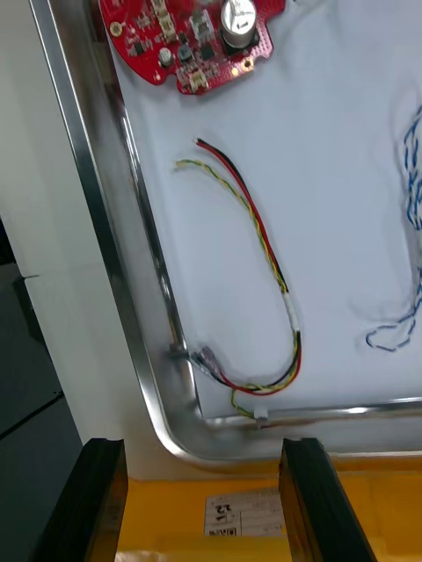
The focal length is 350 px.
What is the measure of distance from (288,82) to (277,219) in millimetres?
69

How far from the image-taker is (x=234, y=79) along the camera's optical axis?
0.180 m

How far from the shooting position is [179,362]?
226 millimetres

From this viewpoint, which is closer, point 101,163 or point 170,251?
point 101,163

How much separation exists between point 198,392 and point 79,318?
0.321 feet

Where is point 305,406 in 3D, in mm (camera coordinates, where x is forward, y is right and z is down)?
(221, 65, 80)

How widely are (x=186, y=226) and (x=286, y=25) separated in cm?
11.3

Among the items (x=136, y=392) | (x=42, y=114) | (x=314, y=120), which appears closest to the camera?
(x=314, y=120)

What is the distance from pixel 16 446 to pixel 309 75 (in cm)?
33.7

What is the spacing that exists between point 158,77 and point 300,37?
0.239 ft

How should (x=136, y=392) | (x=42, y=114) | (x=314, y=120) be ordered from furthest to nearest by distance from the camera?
1. (x=136, y=392)
2. (x=42, y=114)
3. (x=314, y=120)

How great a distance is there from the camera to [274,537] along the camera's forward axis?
0.184 meters

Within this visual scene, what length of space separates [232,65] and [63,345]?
0.697ft

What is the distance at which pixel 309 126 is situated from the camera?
0.587 ft

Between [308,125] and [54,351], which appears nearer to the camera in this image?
[308,125]

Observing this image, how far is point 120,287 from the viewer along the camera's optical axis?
19.2 centimetres

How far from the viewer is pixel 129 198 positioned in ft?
0.656

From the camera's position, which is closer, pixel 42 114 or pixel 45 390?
pixel 42 114

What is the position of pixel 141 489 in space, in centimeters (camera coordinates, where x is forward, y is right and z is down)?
(26.4, -4.7, 16.0)

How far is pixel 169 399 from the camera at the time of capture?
0.697 ft

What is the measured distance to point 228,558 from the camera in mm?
182

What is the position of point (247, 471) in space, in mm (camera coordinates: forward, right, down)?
(211, 27, 117)

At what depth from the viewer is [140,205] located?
207 millimetres
